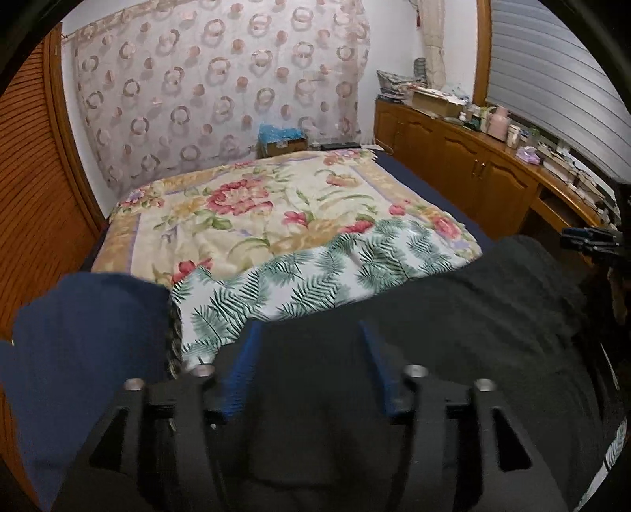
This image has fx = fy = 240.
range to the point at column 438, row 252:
58.7 centimetres
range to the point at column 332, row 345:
18.3 centimetres
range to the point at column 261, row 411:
14.4 centimetres
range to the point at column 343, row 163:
108.4 centimetres
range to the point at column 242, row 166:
107.9 centimetres
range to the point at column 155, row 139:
130.8 centimetres
